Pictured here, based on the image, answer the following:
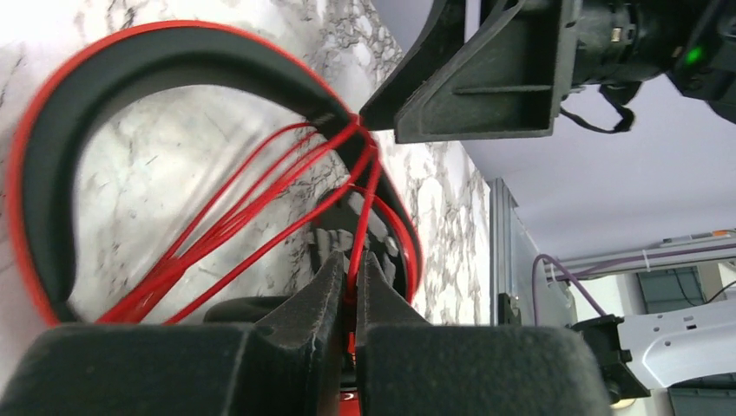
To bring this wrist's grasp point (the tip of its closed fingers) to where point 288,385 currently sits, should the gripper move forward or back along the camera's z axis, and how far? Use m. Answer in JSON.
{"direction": "back", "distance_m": 0.098}

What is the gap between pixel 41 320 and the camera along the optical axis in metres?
0.133

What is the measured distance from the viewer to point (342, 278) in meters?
0.117

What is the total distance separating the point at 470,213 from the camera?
1.707 ft

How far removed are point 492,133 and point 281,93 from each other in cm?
11.2

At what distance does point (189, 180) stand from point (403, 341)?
0.187 metres

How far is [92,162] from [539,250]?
814mm

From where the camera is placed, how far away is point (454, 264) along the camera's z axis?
0.437m

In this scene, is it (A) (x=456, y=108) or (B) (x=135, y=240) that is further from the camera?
(A) (x=456, y=108)

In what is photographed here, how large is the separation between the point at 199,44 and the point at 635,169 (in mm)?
650

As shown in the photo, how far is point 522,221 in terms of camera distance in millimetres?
740

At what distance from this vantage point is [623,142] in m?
0.549

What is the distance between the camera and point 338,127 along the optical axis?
21.6 cm

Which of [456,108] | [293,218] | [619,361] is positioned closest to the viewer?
[456,108]

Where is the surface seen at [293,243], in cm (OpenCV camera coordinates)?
(-5.0, 2.0, 24.2)

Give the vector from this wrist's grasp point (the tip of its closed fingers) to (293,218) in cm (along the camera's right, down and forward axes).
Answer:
(-4.4, -1.4, 9.8)

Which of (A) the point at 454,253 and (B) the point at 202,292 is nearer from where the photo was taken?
(B) the point at 202,292

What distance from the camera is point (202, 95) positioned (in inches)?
8.28

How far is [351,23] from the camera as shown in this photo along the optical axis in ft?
1.215

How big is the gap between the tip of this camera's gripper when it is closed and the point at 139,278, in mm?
96

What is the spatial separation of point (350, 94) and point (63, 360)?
32.7cm

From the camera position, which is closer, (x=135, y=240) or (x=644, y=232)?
(x=135, y=240)

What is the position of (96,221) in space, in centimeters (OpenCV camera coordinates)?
(-11.4, 0.4, 15.4)

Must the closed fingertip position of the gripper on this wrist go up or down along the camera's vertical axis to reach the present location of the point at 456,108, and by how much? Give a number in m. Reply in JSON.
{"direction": "up", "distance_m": 0.072}

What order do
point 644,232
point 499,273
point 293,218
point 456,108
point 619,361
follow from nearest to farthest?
1. point 456,108
2. point 293,218
3. point 619,361
4. point 499,273
5. point 644,232

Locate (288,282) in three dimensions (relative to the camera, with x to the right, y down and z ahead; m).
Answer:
(-0.051, 0.043, 0.231)

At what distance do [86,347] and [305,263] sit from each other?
0.214m
